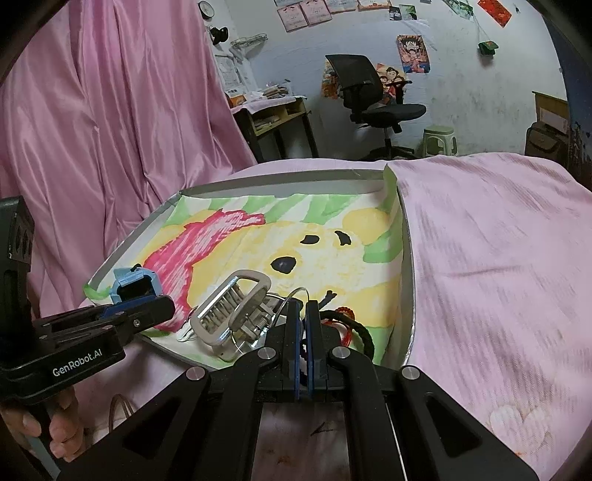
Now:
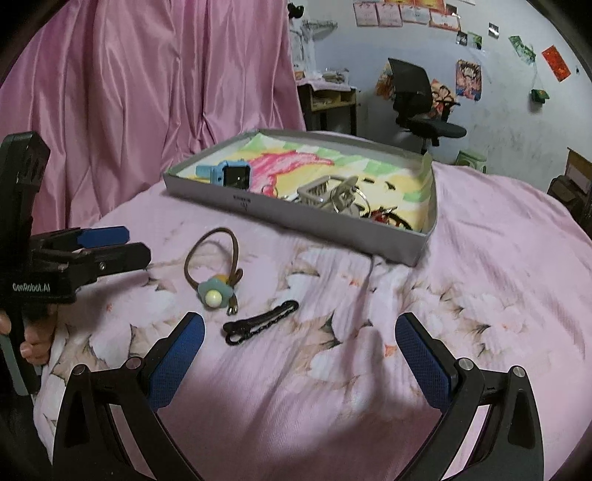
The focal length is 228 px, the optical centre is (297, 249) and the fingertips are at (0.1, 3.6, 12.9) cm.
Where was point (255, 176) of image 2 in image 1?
[171, 271]
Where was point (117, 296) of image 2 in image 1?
out of view
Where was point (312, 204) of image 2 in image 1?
[206, 345]
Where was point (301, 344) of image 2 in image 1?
out of view
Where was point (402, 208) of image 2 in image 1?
[362, 283]
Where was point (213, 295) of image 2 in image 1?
out of view
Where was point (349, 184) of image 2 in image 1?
[261, 290]
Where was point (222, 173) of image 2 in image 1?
[118, 296]
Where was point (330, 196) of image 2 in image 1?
[230, 325]
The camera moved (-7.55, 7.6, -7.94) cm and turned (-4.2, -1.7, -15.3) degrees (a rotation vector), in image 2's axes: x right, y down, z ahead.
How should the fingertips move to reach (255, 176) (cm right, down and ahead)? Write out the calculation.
Same point in image 1: (171, 271)
Lens distortion: too large to triangulate
Depth by eye ≈ 31.7 cm
Right of the camera ≈ -6.1 cm
Down from the camera ≈ -10.7 cm
From the fingertips = (right, down, depth) − fingertips = (-6.1, -10.7, 31.7) − (0.1, 3.6, 12.9) = (-6.2, -14.3, 18.8) cm
Would the fingertips close on that exact spot? no
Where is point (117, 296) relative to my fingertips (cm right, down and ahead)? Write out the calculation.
Same point in image 1: out of view, so can't triangulate
Depth by eye ≈ 13.1 cm
Right of the camera ≈ -13.8 cm
Down from the camera ≈ 3.6 cm
From the fingertips = (right, down, depth) − fingertips = (-13.8, 3.6, 13.1) − (0.1, 3.6, 12.9) = (-13.9, 0.0, 0.2) cm
Would the fingertips close on that exact spot? no
